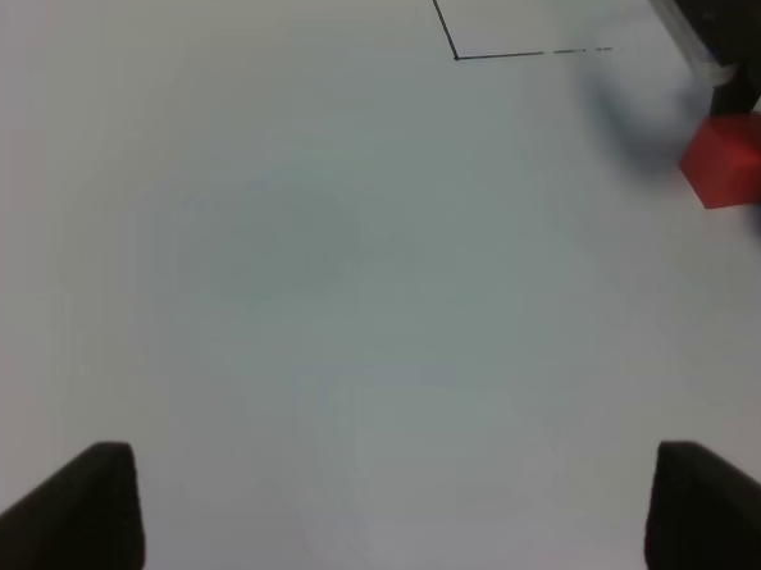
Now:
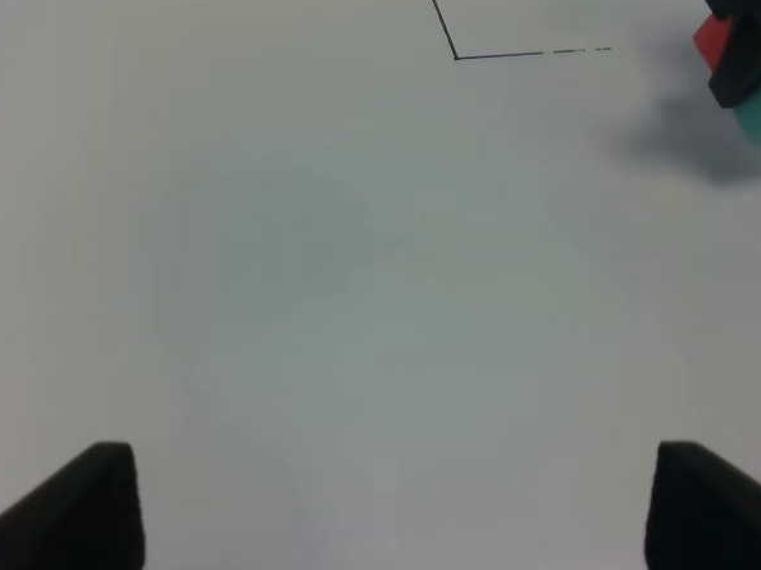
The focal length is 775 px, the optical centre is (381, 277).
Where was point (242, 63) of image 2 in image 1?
[242, 63]
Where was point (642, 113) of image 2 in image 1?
[642, 114]
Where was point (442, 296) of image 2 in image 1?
[442, 298]
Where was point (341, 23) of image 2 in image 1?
[341, 23]
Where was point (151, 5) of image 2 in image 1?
[151, 5]
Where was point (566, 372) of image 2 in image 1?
[565, 374]
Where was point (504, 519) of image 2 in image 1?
[503, 521]
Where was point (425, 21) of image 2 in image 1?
[425, 21]
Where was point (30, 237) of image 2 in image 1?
[30, 238]
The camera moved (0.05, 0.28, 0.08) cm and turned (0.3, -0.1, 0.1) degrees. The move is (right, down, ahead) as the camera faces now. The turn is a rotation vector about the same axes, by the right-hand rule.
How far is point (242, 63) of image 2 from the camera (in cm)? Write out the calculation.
In image 1: (242, 63)
Lens distortion: small
Without the rotation = (242, 63) rotated by (-0.3, 0.1, -0.1) degrees = (243, 68)
Shift in y = 68 - 63 = 5 px, too small to triangulate
Estimated depth ≈ 41.9 cm
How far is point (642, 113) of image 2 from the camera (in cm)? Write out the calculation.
In image 1: (642, 114)
Lens distortion: small
Without the rotation = (642, 114) rotated by (-0.3, 0.1, -0.1) degrees = (643, 118)
Shift in y = 118 - 113 = 5 px, too small to triangulate
Estimated depth ≈ 42.3 cm
